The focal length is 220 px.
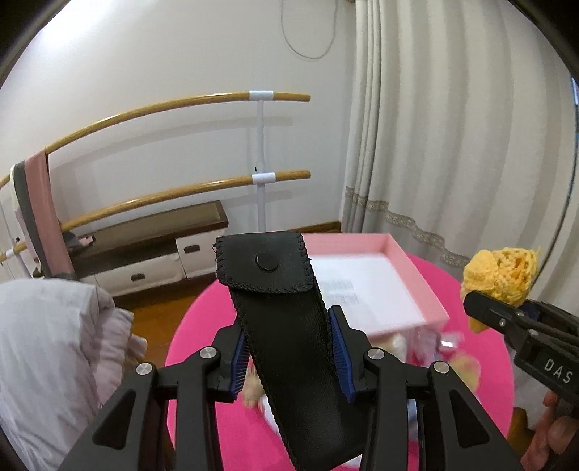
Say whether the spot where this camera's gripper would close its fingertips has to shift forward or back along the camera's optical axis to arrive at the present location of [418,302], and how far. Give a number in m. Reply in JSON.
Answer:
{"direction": "forward", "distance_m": 0.244}

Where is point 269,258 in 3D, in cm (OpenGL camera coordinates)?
(-1.0, -0.3, -10.5)

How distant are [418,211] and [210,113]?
153.5cm

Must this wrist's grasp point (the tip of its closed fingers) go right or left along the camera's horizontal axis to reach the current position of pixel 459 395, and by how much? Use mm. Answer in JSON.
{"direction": "right", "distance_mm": 52}

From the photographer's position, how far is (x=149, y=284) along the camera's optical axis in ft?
4.608

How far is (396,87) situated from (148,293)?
91.62 inches

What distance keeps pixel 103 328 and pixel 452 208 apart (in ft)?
5.561

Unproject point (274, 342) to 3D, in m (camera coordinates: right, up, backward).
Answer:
(-0.007, -0.039, -0.092)

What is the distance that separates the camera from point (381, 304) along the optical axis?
0.381 m

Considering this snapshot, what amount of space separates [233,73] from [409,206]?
1529 millimetres

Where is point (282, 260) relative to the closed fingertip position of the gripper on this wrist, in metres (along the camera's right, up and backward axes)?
(-0.004, 0.030, 0.024)

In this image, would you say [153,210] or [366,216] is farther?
[366,216]

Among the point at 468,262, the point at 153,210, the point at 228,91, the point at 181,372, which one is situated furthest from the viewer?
the point at 153,210

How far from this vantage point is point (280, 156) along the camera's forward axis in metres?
1.682

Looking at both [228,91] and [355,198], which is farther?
[355,198]

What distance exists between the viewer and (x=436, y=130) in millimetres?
985

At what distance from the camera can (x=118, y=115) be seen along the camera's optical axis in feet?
2.651

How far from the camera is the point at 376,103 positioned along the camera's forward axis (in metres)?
1.311

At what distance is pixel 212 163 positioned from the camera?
58.12 inches

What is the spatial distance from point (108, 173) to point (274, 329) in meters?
1.757

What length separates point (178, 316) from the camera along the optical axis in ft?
4.354

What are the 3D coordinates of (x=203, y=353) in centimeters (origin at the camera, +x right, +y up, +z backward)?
(-3.2, -3.7, -7.4)

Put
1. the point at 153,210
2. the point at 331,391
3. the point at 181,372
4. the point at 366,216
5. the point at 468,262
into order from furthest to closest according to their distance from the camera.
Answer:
the point at 366,216, the point at 153,210, the point at 468,262, the point at 331,391, the point at 181,372

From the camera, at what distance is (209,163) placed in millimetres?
1470

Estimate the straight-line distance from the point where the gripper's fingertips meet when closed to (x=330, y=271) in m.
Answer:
0.339

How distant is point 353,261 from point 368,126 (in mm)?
1422

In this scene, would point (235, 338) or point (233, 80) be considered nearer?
point (235, 338)
